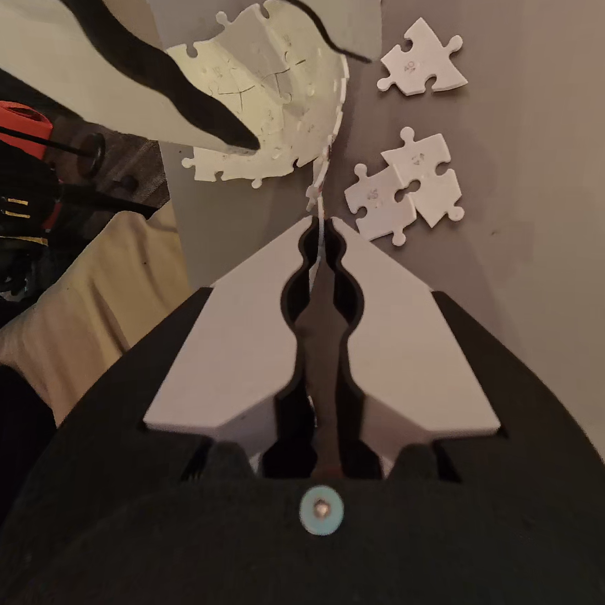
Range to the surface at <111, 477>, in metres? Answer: 0.062 metres
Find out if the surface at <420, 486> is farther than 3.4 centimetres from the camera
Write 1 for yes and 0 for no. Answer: 1
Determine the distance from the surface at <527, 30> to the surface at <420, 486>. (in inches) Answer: 6.1 inches
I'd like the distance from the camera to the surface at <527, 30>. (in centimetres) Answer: 11.9 centimetres
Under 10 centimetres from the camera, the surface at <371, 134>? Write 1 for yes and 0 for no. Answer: 0
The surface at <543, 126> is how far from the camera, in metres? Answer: 0.117 metres
